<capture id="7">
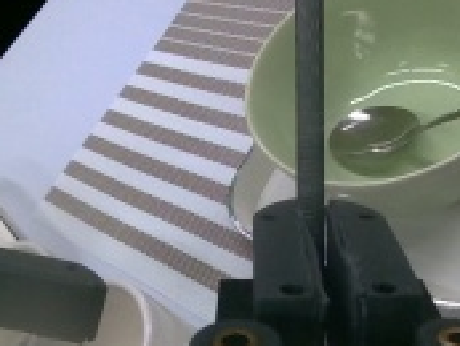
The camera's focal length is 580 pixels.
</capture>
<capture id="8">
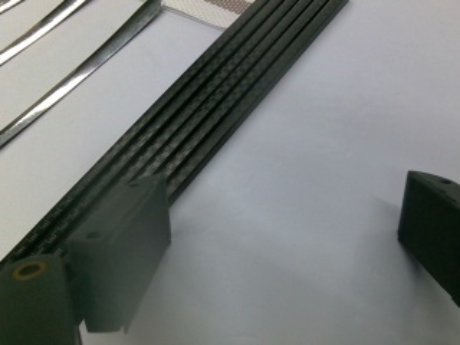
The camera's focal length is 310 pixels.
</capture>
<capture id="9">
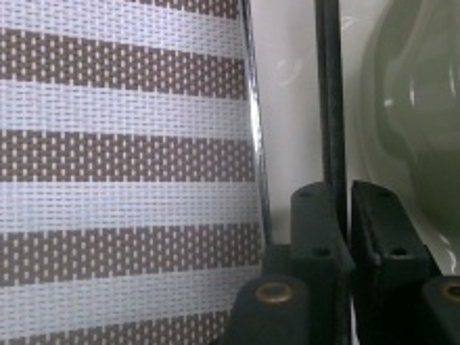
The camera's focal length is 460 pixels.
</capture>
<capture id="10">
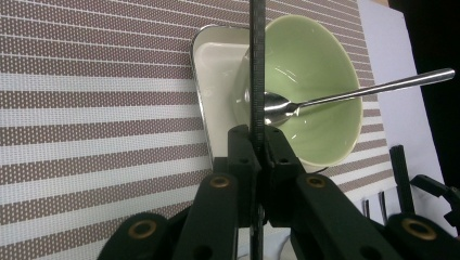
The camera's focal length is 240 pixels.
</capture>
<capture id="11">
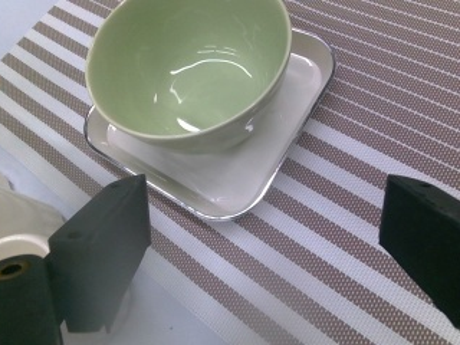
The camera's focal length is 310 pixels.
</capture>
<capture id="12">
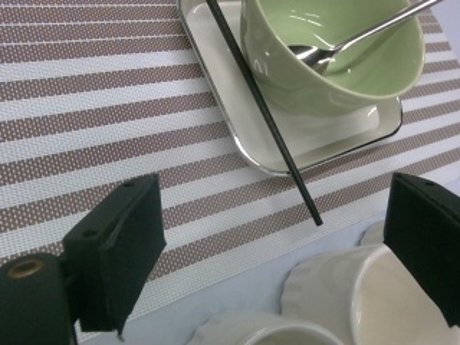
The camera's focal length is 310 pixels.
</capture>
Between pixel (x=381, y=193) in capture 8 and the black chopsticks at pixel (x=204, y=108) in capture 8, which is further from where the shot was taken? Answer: the black chopsticks at pixel (x=204, y=108) in capture 8
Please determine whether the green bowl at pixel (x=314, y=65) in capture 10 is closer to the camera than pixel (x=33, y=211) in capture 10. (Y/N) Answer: N
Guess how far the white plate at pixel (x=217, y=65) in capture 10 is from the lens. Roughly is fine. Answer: 218 mm
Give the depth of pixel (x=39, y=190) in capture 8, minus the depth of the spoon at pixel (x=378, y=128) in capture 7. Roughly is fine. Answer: -145 mm
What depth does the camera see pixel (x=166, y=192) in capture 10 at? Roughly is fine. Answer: 181 mm
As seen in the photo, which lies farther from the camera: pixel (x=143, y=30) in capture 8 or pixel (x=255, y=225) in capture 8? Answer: pixel (x=143, y=30) in capture 8
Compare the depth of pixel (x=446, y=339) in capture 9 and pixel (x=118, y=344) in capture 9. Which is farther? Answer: pixel (x=118, y=344) in capture 9
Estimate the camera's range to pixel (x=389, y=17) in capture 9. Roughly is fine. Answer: 98 mm
